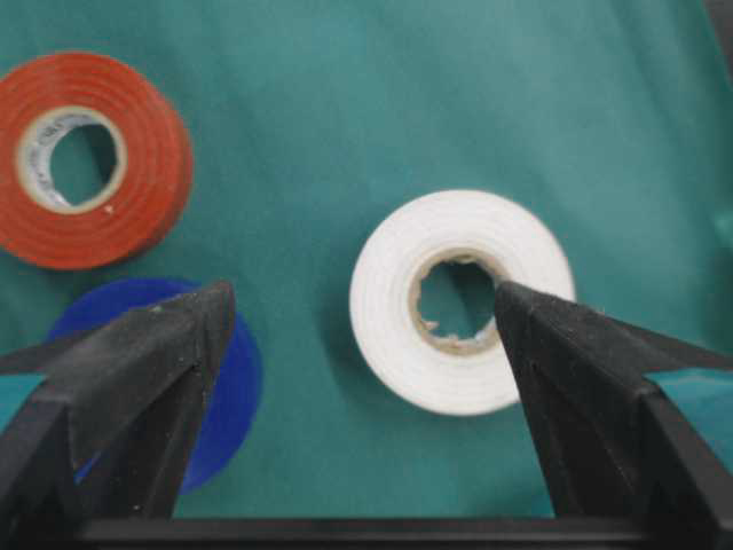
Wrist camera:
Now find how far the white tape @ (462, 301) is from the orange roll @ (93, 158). 5.8 inches
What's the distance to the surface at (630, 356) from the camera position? 4.3 inches
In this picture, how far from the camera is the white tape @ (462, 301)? 10.6 inches
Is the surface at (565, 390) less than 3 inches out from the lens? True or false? False
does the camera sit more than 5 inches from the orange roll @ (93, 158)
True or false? True
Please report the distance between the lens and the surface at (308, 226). 10.6 inches
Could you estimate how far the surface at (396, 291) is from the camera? 9.9 inches
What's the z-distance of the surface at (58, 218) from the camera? 9.9 inches
